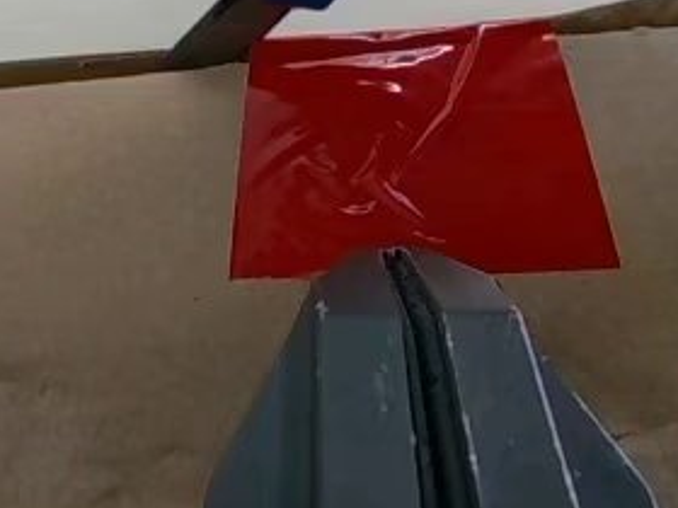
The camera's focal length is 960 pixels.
lens-to-point column 323, row 90 distance: 129mm
lens-to-point column 640, row 463 distance: 94mm
lens-to-point column 577, row 497 distance: 62mm
lens-to-point column 483, row 388 distance: 69mm
lens-to-point column 228, row 88 distance: 131mm
lens-to-point column 550, row 122 distance: 123mm
